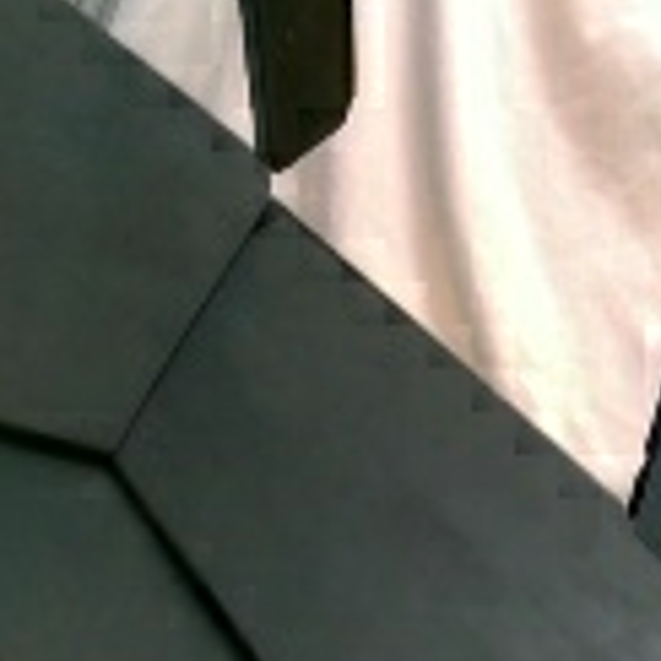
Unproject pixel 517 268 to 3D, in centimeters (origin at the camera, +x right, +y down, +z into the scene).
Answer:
(14.6, -3.6, 65.9)

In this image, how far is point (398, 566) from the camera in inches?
17.46

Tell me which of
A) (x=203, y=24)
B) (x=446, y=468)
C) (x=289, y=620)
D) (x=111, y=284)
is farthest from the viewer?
(x=203, y=24)

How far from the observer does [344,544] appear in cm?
45.5

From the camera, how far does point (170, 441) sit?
1.683 feet

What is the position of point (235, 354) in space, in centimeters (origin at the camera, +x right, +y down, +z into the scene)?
(-6.0, 1.3, 55.8)

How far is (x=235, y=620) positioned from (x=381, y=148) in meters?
0.395

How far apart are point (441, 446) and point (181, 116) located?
0.830 feet

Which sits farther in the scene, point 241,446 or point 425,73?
point 425,73

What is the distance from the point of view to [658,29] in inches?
25.18

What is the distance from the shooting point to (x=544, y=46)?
68.7cm

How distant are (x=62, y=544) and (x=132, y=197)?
0.198 meters

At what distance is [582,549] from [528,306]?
23.1 cm

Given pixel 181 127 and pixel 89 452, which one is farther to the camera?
pixel 181 127

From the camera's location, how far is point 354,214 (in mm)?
742

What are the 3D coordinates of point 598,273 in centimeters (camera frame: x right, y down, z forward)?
(20.2, -3.2, 63.1)

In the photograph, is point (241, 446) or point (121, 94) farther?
point (121, 94)

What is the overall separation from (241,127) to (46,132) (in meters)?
0.412

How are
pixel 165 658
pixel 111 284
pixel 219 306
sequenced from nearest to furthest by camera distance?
pixel 165 658, pixel 111 284, pixel 219 306

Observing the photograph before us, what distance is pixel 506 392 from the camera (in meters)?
0.632

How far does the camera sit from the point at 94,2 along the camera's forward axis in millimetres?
997

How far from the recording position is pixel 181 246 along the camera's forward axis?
583 millimetres

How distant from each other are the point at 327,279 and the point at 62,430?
200 millimetres
